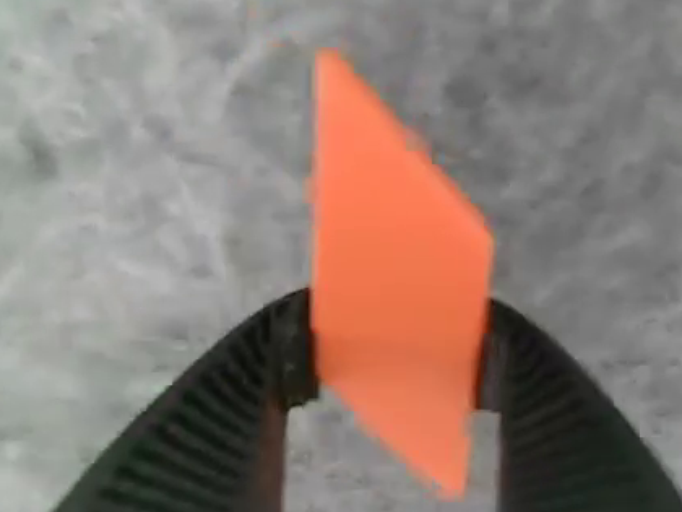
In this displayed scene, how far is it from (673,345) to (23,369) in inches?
5.18

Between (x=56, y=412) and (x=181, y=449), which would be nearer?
(x=181, y=449)

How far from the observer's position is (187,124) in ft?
0.44

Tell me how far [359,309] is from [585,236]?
0.05 meters

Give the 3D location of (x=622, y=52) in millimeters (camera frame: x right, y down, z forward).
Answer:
(49, -35, 122)

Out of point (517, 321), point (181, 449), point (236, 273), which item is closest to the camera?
point (181, 449)

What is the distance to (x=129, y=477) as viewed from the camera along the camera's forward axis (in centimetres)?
9.0

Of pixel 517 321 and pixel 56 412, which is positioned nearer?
pixel 517 321

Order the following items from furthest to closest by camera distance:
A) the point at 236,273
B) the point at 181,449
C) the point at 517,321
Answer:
the point at 236,273
the point at 517,321
the point at 181,449

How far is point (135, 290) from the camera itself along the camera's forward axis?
149mm

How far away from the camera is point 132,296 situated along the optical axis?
0.15 metres

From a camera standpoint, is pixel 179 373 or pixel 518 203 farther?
pixel 179 373

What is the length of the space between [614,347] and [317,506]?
0.239 ft

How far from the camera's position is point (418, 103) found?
129 millimetres

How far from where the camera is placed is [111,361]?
0.16m

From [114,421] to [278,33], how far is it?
88 millimetres

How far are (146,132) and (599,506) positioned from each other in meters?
0.10

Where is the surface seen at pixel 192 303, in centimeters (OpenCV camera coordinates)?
(-2.9, 0.9, 14.9)

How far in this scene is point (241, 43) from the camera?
0.13 metres

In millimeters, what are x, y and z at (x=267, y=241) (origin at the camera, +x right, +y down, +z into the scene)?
(-14, -3, 142)

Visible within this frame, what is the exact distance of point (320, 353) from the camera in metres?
0.12

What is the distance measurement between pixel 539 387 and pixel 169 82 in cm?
8.2

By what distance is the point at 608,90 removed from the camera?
0.12 metres
